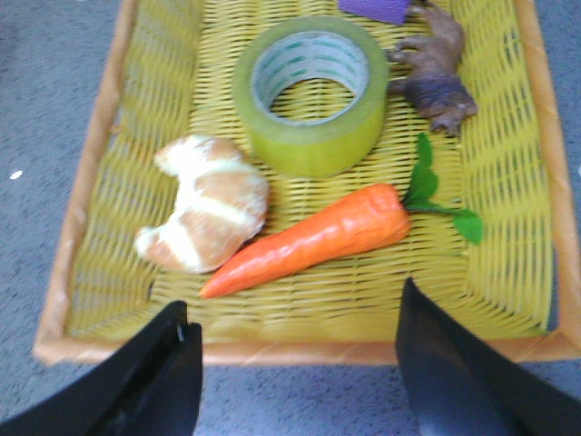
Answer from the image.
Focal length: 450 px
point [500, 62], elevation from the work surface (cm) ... 5
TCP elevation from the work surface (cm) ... 19
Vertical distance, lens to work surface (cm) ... 31
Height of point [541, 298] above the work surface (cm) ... 5
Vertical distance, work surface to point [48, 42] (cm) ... 0
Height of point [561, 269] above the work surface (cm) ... 7
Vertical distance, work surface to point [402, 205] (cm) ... 4
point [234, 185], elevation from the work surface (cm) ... 6
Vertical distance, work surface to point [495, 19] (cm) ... 5
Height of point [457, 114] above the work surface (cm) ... 3
